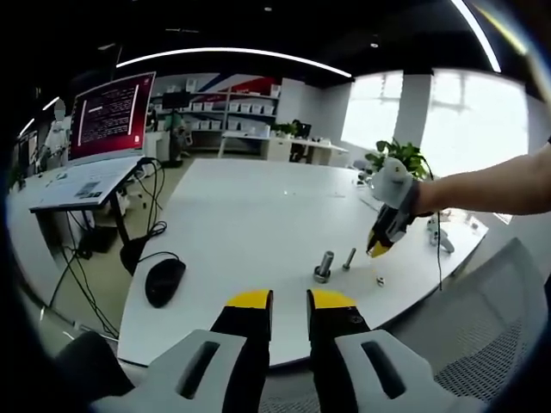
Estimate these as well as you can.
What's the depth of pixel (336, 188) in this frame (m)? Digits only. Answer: 0.95
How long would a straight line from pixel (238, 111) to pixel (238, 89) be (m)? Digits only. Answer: 0.80
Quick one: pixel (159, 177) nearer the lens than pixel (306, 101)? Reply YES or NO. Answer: YES
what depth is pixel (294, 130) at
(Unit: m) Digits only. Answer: 3.44
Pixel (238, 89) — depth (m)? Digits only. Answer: 4.54
